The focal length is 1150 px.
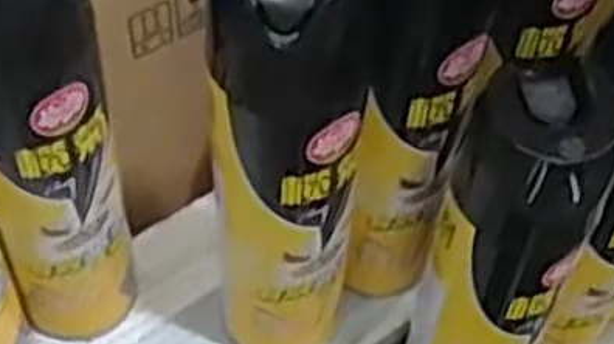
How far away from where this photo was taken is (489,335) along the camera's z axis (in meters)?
0.541

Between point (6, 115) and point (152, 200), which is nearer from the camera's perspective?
point (6, 115)

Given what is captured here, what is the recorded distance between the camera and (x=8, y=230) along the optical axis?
1.798ft

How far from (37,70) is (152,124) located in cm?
19.9

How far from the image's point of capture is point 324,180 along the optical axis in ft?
1.576

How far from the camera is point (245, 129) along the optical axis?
453 millimetres

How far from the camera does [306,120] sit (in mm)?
453

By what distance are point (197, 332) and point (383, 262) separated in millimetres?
111

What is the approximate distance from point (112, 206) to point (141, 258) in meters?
0.112

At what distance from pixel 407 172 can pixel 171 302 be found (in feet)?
0.552

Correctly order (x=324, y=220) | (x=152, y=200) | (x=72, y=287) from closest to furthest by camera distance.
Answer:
(x=324, y=220), (x=72, y=287), (x=152, y=200)

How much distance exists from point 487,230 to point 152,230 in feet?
0.782

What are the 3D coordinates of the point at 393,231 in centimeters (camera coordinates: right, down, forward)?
(4.4, 3.0, 58.3)

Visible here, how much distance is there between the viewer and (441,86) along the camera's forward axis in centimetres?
48.6

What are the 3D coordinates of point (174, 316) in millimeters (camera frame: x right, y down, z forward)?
(-73, 80, 630)

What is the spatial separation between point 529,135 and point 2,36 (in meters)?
0.201

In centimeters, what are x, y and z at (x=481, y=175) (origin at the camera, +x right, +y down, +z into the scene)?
(7.0, 0.2, 46.0)

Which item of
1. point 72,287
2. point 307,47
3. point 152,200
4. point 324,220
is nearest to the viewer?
point 307,47

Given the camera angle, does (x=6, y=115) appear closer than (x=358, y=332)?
Yes

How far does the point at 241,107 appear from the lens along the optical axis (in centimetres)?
44.8

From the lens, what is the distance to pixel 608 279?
0.566 m

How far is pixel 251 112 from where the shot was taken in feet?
1.474
